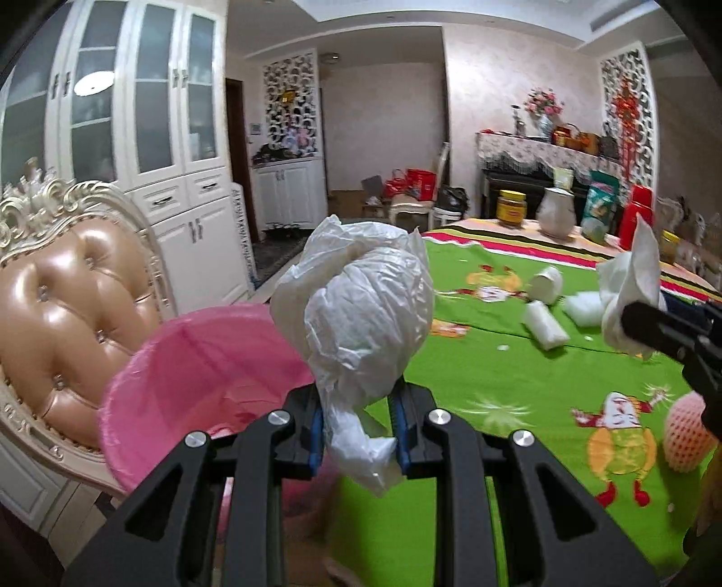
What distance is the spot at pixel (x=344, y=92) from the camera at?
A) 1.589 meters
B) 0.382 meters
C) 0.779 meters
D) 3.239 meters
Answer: D) 3.239 meters
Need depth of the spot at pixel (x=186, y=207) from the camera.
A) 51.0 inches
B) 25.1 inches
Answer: A) 51.0 inches
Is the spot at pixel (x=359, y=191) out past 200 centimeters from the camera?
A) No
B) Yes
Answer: B) Yes
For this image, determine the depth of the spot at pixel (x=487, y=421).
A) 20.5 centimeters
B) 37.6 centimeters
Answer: A) 20.5 centimeters
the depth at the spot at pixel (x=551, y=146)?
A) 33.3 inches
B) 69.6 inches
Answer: B) 69.6 inches
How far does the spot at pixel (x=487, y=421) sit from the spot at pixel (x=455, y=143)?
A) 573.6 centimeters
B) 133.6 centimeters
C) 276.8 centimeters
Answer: C) 276.8 centimeters
